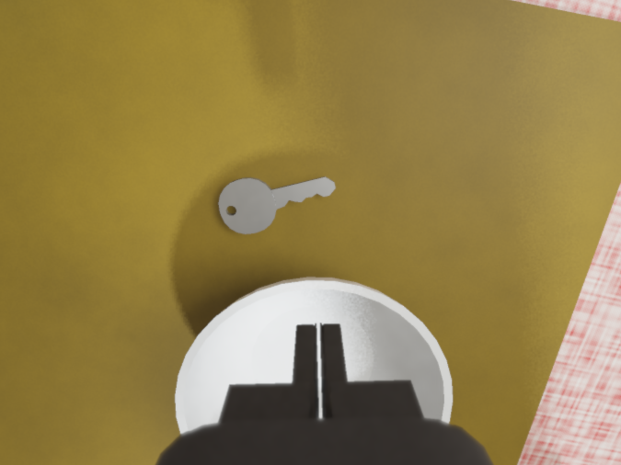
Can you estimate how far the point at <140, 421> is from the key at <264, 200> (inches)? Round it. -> 5
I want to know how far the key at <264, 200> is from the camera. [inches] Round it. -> 6
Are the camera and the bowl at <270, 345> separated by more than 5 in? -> Yes
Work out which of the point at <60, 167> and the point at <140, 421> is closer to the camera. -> point at <60, 167>
